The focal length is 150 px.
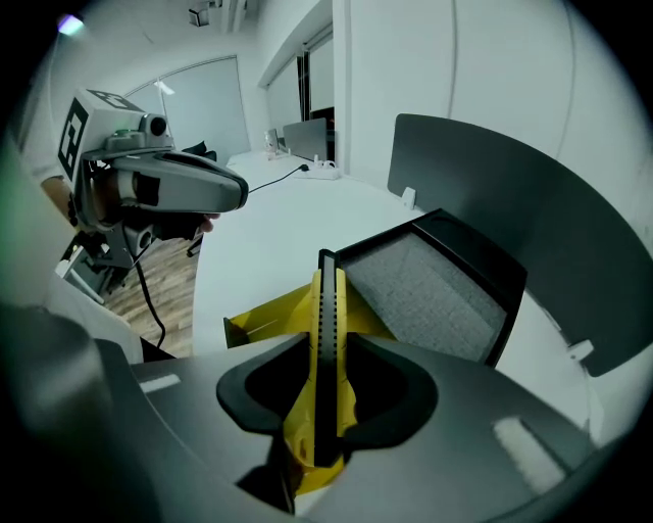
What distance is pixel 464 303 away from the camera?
0.144 meters

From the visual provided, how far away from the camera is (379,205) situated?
0.432 metres

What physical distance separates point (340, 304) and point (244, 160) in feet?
5.831

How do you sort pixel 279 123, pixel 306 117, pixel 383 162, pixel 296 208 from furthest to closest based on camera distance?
pixel 279 123 → pixel 306 117 → pixel 383 162 → pixel 296 208

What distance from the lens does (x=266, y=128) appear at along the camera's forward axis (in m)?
1.974

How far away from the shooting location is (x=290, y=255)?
0.975ft

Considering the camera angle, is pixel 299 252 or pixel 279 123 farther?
pixel 279 123

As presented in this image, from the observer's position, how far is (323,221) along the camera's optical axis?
0.379 m

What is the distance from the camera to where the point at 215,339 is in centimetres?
18.1

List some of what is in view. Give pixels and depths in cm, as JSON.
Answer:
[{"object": "yellow tray", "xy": [259, 321], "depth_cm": 18.7}, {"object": "knife", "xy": [328, 336], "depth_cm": 10.6}, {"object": "foam-lined lid", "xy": [430, 290], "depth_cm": 16.2}]

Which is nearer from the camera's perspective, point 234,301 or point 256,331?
point 256,331

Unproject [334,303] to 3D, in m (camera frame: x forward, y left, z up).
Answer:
(0.117, -0.005, -0.035)

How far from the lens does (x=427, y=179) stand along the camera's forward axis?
0.336 metres

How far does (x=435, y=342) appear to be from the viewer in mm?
121

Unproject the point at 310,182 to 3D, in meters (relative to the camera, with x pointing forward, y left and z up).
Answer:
(0.603, 0.071, 0.318)

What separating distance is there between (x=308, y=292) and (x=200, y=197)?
6.28 inches

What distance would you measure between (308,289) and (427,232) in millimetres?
197

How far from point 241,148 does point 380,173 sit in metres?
2.575
